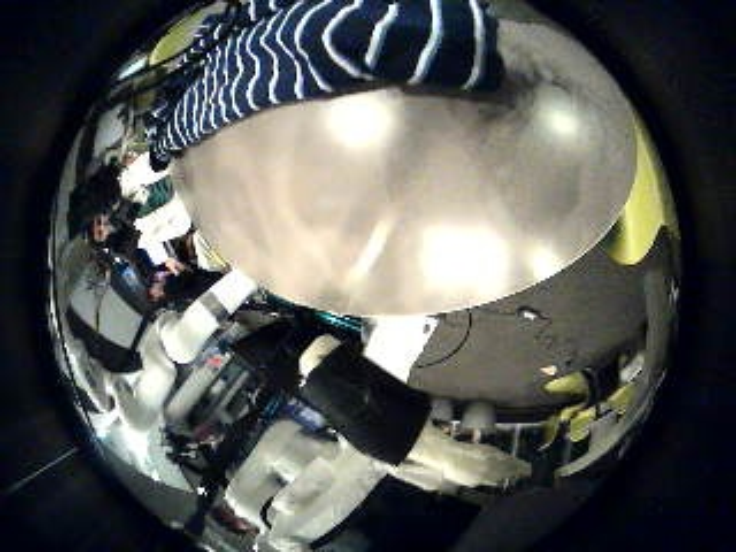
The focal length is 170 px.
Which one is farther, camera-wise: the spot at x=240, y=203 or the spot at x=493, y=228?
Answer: spot at x=240, y=203
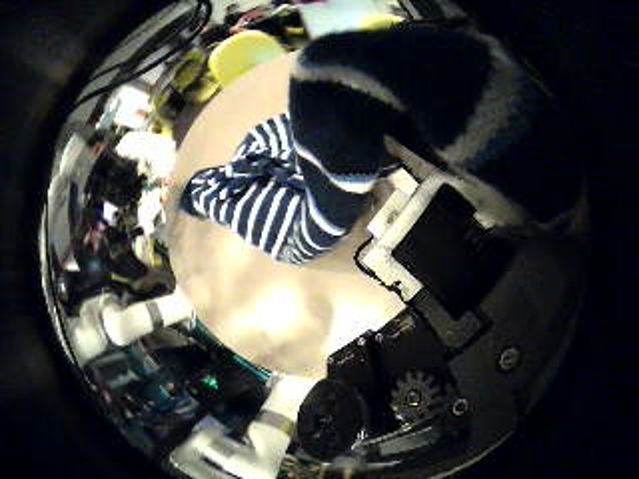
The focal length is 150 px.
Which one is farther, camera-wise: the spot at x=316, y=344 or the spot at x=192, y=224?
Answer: spot at x=192, y=224
